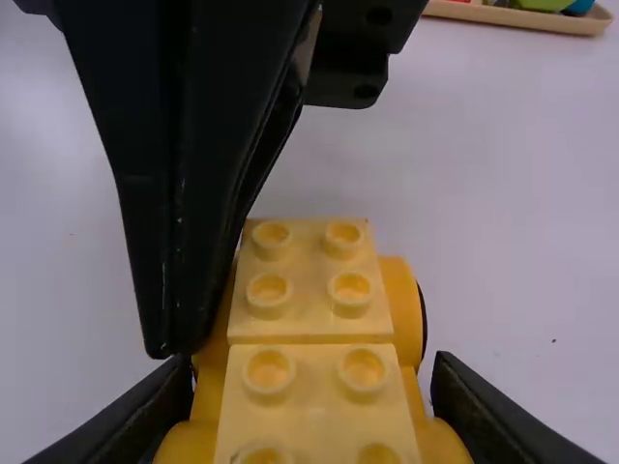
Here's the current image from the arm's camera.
How long is a straight line from the fingertips to the car @ x=315, y=320?
2.7 centimetres.

